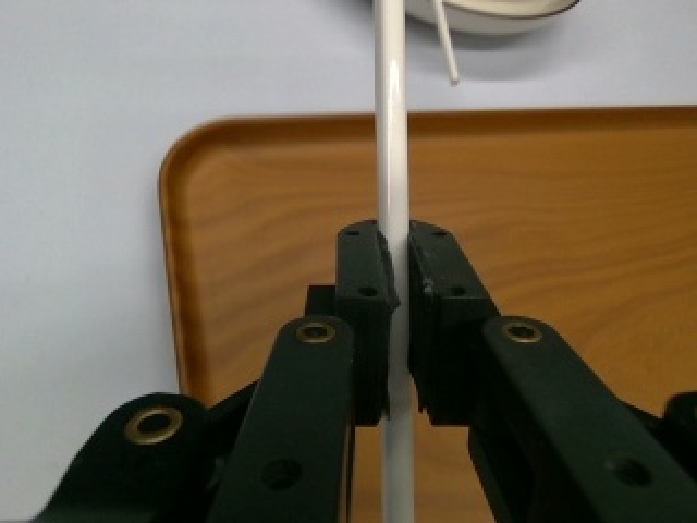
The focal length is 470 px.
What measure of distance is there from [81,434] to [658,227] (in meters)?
0.27

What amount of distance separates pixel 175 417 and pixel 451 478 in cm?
12.6

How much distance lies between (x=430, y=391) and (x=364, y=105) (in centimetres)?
18.3

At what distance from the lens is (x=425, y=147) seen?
229mm

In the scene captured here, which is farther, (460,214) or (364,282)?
(460,214)

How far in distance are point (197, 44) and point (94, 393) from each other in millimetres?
166

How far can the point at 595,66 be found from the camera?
0.30m

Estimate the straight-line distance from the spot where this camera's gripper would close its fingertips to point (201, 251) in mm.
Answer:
95

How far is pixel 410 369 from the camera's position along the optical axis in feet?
0.31

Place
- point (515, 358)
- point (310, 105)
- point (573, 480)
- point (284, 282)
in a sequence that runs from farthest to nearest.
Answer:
point (310, 105) > point (284, 282) > point (515, 358) > point (573, 480)

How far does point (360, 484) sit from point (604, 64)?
0.997ft

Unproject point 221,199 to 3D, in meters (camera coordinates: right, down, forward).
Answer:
(-0.051, -0.025, 0.189)

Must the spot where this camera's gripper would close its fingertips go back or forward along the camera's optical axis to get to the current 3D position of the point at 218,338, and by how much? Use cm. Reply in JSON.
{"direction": "forward", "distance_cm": 5.3}

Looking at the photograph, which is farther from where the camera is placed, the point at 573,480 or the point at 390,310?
the point at 390,310

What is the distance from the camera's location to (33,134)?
186 millimetres

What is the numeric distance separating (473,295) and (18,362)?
0.14 metres

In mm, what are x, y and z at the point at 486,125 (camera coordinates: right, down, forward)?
(70, -69, 238)

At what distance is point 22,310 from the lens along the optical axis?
0.511 feet

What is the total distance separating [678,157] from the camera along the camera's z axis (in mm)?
274

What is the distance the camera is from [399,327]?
0.10m

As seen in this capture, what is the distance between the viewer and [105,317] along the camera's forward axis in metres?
0.16

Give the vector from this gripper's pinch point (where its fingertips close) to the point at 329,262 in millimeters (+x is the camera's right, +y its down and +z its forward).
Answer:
(-20, -2, 77)

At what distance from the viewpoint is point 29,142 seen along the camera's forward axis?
18.4 centimetres

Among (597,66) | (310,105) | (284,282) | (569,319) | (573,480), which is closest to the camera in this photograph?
(573,480)

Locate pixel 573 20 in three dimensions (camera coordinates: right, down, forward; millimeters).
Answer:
(157, -167, 323)

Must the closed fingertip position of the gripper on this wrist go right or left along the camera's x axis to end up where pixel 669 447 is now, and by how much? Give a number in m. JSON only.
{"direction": "right", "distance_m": 0.029}

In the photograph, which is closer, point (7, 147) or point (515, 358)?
point (515, 358)
